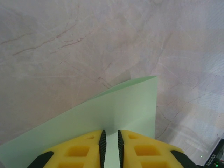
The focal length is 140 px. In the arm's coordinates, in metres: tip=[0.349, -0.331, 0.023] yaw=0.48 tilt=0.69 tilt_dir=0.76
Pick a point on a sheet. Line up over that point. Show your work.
Sheet: pixel (115, 108)
Going straight down, the gripper lands at: (108, 134)
Gap right in the picture ≈ 0.006 m
Gap up in the picture ≈ 0.017 m
Picture right, in the arm's axes = (cos(yaw), sin(yaw)) = (cos(0.48), sin(0.48)) = (0.887, 0.462)
Picture up, in the arm's axes = (-sin(yaw), cos(yaw)) = (-0.462, 0.887)
Move = gap right * picture right + gap up * picture up = 0.006 * (0.887, 0.462) + 0.017 * (-0.462, 0.887) = (-0.003, 0.018) m
Target = tip + move = (0.349, -0.331) + (-0.003, 0.018) = (0.346, -0.313) m
Distance to move = sqrt((-0.003)^2 + 0.018^2) = 0.018 m
Lined up to begin with (within 0.02 m)? 0.018 < 0.02, so yes
